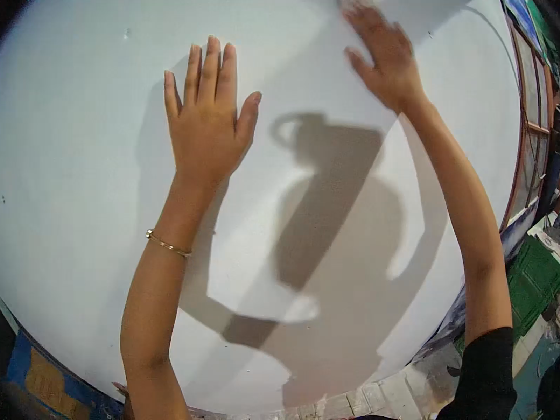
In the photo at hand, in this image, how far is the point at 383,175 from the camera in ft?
0.964

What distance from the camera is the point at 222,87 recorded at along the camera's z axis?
19.7cm

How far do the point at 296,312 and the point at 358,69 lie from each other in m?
0.442

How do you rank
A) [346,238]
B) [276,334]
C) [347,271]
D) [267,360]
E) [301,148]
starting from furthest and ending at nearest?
1. [267,360]
2. [276,334]
3. [347,271]
4. [346,238]
5. [301,148]

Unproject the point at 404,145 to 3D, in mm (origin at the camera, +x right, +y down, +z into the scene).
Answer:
(187, -98, 275)

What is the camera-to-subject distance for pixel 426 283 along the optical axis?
47.9 cm

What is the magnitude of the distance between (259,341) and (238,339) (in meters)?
0.052

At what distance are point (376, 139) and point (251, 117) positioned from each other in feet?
0.564

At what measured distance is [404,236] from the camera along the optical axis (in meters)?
0.362

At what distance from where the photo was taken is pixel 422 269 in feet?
1.408

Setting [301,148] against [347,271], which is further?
[347,271]

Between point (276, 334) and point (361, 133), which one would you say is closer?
point (361, 133)

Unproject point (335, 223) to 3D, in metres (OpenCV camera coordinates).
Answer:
(0.085, 0.021, 0.320)

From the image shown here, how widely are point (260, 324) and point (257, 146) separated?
356mm

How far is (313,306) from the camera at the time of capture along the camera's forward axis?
16.37 inches

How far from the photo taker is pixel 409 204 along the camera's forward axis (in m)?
0.328

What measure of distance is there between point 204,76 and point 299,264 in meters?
0.305

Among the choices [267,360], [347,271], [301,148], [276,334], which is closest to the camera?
[301,148]

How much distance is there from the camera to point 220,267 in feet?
1.056

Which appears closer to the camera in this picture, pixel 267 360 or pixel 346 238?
pixel 346 238

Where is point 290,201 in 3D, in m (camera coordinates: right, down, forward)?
(0.013, -0.011, 0.290)

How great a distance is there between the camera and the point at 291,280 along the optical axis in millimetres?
363

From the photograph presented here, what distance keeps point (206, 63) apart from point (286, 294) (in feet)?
1.249
